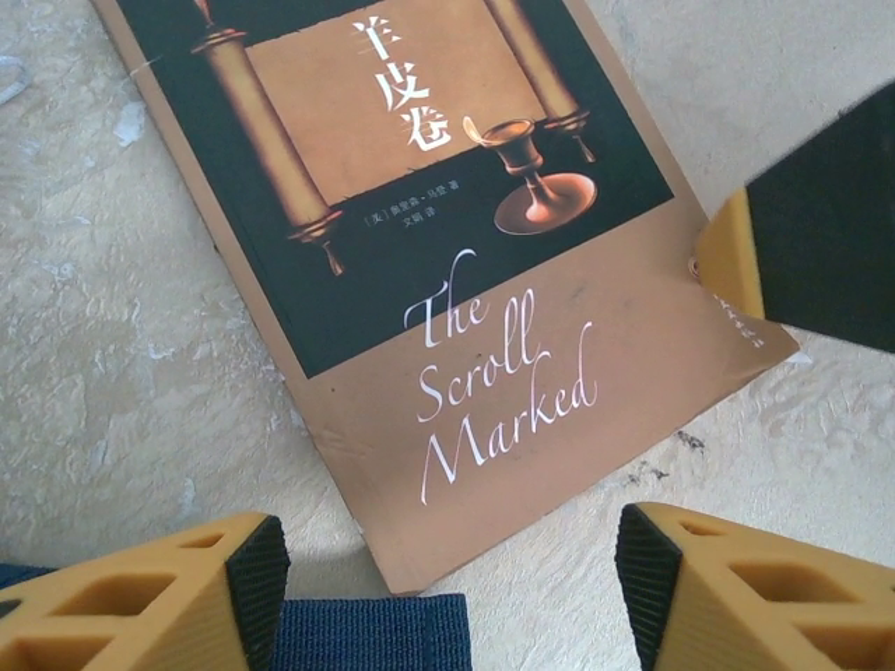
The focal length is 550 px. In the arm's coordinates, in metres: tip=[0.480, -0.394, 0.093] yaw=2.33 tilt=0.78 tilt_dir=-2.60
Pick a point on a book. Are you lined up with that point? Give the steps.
Book: at (449, 206)
Going straight down, the gripper lands at: (403, 519)
Offset right in the picture ≈ 0.010 m
Offset up in the picture ≈ 0.091 m
Picture right, in the arm's axes = (cos(yaw), sin(yaw)) = (cos(2.33), sin(2.33)) = (-0.688, 0.725)
Picture up, in the arm's axes = (-sin(yaw), cos(yaw)) = (-0.725, -0.688)
Move = offset right × picture right + offset up × picture up = 0.010 × (-0.688, 0.725) + 0.091 × (-0.725, -0.688) = (-0.073, -0.055) m
Goal = tip + move = (0.480, -0.394) + (-0.073, -0.055) = (0.407, -0.449) m
Distance to move = √((-0.073)² + (-0.055)²) = 0.091 m
Lined up (within 0.02 m)? 0.091 ≥ 0.02, so no
